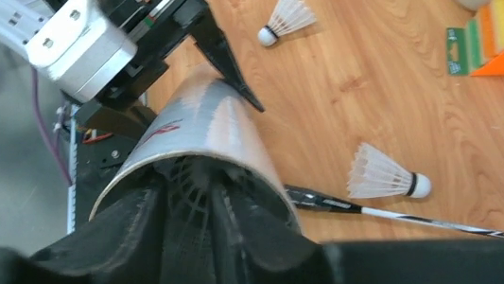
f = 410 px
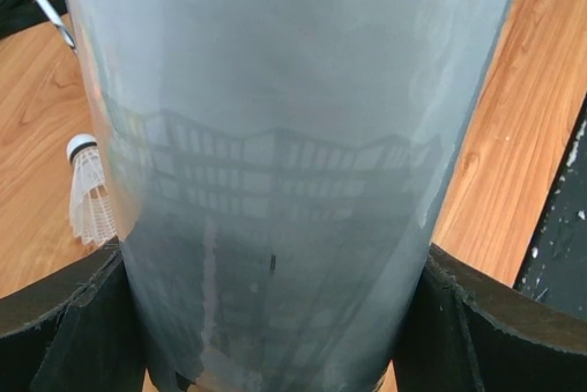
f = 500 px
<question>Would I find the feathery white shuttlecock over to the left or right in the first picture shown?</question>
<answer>right</answer>
